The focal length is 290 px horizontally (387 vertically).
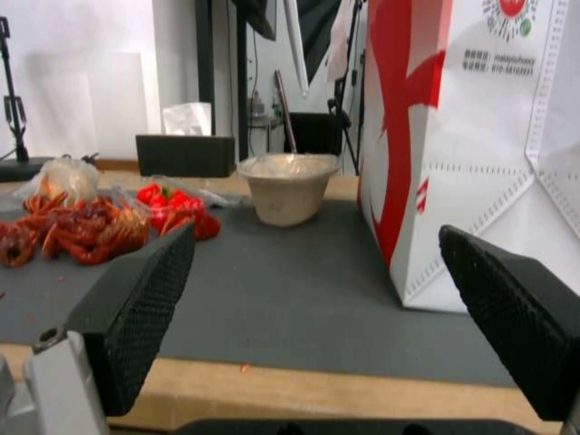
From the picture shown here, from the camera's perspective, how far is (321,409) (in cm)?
17.4

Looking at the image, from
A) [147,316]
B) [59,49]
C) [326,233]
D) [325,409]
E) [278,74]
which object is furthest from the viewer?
[278,74]

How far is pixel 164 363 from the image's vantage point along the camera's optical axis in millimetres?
207

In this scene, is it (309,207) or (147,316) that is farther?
(309,207)

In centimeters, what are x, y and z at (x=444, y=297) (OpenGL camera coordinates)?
(13.3, -5.1, -24.8)

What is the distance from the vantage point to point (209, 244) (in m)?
0.386

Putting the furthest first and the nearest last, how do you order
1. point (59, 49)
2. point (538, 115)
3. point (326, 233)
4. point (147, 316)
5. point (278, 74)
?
point (278, 74) > point (59, 49) > point (326, 233) > point (538, 115) > point (147, 316)

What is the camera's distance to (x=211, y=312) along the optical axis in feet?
0.853

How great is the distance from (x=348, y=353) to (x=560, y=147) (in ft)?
0.649

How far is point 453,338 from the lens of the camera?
0.225 metres

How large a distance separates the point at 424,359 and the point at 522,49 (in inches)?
7.21

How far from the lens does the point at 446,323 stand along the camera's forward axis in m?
0.241

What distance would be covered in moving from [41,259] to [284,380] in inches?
12.63

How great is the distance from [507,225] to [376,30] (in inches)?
8.59

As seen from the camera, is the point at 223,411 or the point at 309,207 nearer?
the point at 223,411

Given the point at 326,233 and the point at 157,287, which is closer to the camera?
the point at 157,287

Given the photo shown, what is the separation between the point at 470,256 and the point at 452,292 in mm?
167

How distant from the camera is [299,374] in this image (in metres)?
0.199

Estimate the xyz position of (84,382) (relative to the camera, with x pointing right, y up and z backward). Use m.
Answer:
(-0.044, -0.027, -0.063)

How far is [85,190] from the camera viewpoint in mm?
505

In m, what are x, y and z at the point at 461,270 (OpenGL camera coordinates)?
(0.064, -0.015, -0.107)

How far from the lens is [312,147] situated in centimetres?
265.7

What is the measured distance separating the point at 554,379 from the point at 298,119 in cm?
265.4
